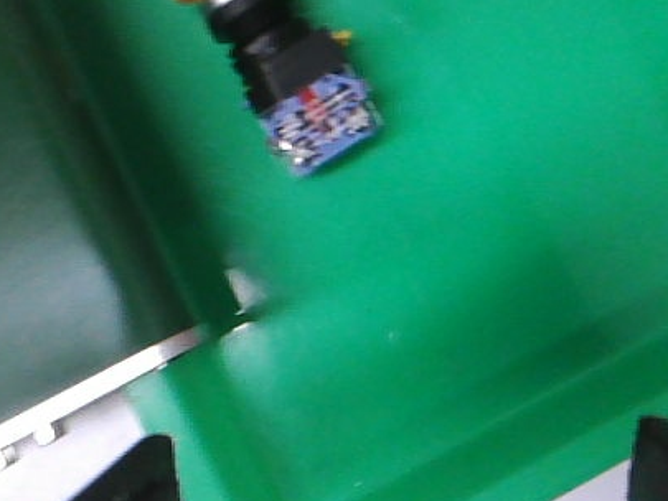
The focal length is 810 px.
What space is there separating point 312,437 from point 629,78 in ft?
0.564

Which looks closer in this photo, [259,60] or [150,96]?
[259,60]

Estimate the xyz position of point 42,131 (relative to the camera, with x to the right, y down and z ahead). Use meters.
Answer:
(-0.076, -0.031, 0.223)

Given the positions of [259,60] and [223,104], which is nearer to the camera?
[259,60]

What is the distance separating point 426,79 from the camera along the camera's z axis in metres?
0.290

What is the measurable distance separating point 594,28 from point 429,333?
126 millimetres

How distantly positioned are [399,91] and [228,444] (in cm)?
13.5

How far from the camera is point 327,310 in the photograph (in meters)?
0.284

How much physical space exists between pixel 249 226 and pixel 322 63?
0.062m

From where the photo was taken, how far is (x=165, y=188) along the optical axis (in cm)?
28.5

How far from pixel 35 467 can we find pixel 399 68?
185 millimetres

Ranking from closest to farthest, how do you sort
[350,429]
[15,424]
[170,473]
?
[170,473] < [15,424] < [350,429]

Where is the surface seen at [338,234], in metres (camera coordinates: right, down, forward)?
(0.002, -0.005, 0.286)

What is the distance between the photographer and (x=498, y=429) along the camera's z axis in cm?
27.9

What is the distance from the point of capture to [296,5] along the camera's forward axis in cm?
29.2

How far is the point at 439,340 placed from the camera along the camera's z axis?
0.930 ft

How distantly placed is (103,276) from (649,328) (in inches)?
7.35

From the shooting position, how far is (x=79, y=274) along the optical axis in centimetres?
21.9

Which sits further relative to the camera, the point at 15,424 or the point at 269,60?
the point at 269,60

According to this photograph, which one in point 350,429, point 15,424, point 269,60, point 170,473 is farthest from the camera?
point 350,429

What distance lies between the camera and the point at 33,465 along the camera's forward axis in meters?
0.282

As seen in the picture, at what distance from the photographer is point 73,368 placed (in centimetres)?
21.7

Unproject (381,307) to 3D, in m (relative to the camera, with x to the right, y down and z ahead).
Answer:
(0.017, 0.020, 0.284)
